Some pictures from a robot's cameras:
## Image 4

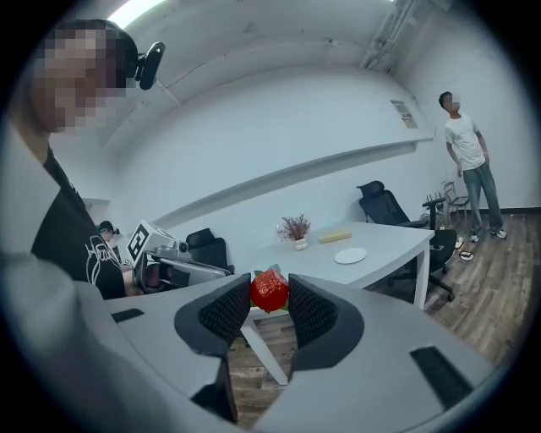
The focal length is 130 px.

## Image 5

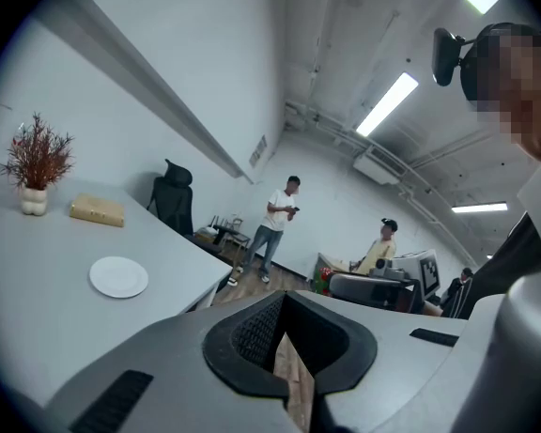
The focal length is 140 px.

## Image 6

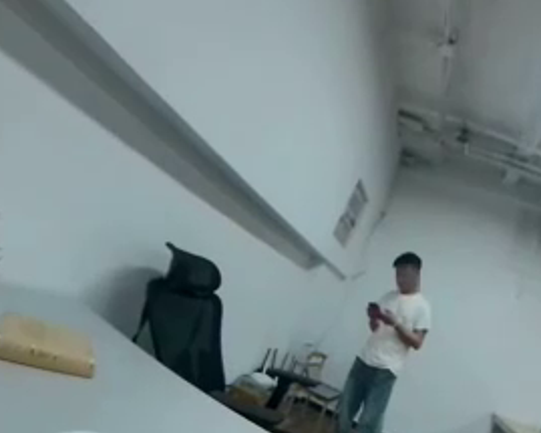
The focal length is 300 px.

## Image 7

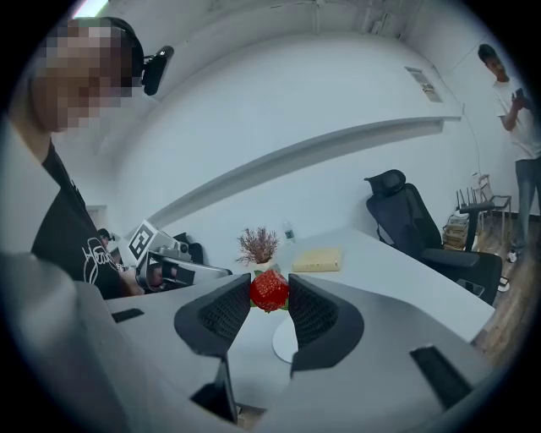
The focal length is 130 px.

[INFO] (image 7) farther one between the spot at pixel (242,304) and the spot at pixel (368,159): The spot at pixel (368,159).
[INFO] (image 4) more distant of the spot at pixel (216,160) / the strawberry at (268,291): The spot at pixel (216,160).
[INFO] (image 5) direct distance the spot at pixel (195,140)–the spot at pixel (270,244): 1.66 meters.
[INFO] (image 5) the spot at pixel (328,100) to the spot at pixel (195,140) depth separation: 0.66 meters.
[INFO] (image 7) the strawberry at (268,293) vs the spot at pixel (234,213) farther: The spot at pixel (234,213).
